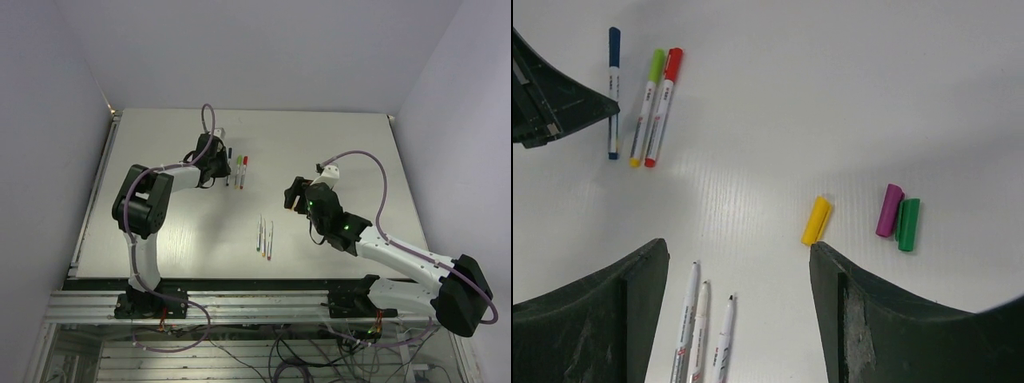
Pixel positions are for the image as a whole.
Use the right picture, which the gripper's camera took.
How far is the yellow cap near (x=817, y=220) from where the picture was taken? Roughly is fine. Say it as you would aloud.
Twenty-eight centimetres
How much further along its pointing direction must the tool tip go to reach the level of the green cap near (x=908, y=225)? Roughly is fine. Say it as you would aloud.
Seven centimetres
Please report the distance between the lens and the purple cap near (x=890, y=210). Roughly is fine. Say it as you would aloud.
Twenty-seven centimetres
